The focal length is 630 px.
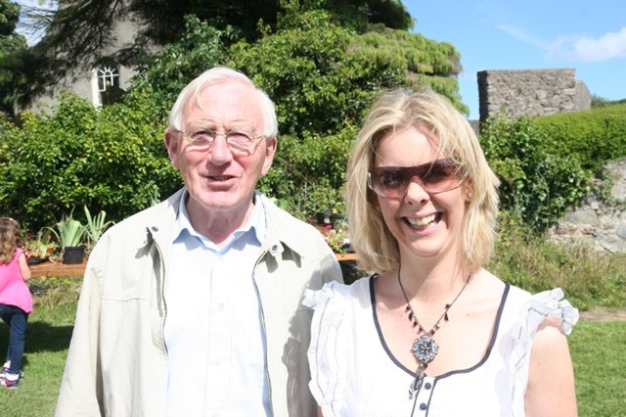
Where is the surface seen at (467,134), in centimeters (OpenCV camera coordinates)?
(45, -21, 183)

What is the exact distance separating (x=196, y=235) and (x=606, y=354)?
4999mm

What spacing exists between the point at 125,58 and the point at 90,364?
39.7ft

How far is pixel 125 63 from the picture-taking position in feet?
43.2

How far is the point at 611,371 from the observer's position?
541 centimetres

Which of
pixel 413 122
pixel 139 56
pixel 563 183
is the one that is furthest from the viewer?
pixel 139 56

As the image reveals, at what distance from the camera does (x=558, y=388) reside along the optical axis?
1.66 metres

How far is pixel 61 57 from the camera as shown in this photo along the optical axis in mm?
12867

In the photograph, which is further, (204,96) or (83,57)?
(83,57)

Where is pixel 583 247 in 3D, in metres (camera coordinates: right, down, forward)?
(3.95, 0.56, 9.23)

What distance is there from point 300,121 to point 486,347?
949 centimetres

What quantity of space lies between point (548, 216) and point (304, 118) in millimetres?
4312

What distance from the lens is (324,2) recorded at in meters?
11.1

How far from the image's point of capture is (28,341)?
6855mm

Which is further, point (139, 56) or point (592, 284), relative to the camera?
point (139, 56)

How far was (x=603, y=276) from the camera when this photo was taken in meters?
8.36

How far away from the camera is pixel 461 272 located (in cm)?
192

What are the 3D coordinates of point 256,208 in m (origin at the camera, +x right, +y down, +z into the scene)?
(-0.20, 0.00, 2.27)

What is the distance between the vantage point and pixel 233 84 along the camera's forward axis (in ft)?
7.16

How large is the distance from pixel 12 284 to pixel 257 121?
453cm

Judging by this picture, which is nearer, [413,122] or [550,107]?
[413,122]

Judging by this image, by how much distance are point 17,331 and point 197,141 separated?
4.42 metres

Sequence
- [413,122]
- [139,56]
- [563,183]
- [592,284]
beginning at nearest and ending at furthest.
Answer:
1. [413,122]
2. [592,284]
3. [563,183]
4. [139,56]
